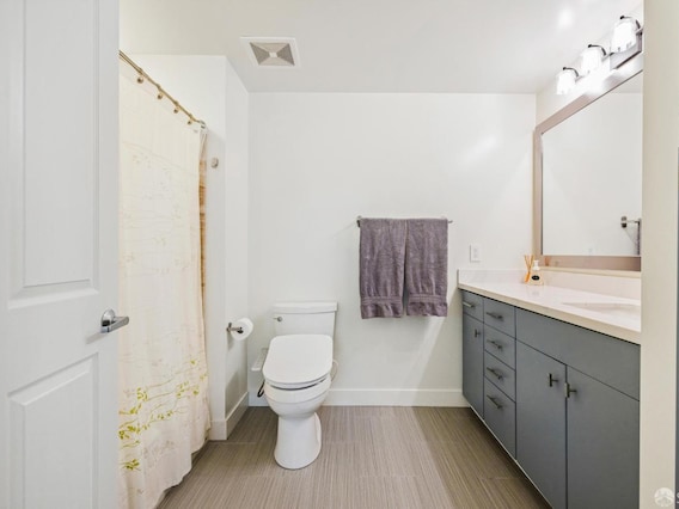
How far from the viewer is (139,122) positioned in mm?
1301

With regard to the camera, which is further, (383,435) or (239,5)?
(383,435)

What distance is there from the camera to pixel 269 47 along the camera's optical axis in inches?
70.3

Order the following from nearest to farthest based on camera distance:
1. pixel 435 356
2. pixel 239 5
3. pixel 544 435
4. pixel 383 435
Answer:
pixel 544 435 < pixel 239 5 < pixel 383 435 < pixel 435 356

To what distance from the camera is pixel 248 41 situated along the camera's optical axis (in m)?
1.73

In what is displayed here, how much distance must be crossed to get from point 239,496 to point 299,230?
4.97 ft

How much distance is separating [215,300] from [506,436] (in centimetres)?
170

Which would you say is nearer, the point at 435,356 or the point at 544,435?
the point at 544,435

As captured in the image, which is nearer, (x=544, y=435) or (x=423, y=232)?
(x=544, y=435)

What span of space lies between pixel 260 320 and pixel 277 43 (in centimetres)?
172

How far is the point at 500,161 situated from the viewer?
2222mm

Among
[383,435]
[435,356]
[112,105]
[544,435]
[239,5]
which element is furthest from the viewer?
[435,356]

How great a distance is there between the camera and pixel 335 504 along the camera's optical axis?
1.37m

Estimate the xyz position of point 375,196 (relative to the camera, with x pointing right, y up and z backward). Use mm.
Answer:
(264, 413, -2262)

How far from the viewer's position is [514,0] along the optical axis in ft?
4.60

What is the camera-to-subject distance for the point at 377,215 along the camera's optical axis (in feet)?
7.41

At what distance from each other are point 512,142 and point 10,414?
267 cm

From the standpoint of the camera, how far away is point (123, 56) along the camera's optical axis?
125 centimetres

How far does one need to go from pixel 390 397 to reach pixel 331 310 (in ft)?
2.50

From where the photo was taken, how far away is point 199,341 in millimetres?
1752

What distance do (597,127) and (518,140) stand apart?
561 mm

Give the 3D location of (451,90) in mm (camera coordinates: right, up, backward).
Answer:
(782, 1145, -2191)

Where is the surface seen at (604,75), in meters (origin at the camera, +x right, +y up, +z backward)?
(1.39, 0.94, -1.62)
